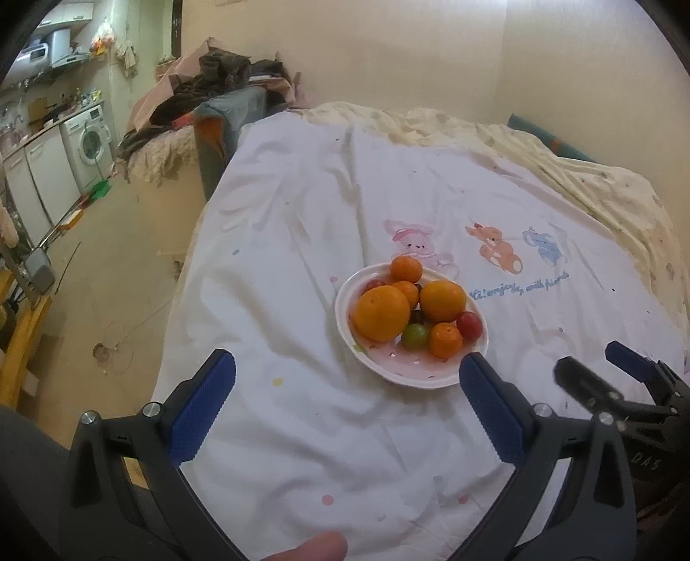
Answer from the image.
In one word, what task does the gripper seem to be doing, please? Grasping
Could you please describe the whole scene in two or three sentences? A gripper with dark arms and blue pads reaches over a bed covered with a white sheet printed with cartoon animals, where a round dish holds orange, red and green fruit or similar produce. A pile of fabric sits at the far left corner of the bed. Further back on the left is a kitchen-like area with white cabinets and a front-loading washing machine.
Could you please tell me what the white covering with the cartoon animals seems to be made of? Fabric, possibly cotton
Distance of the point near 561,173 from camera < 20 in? no
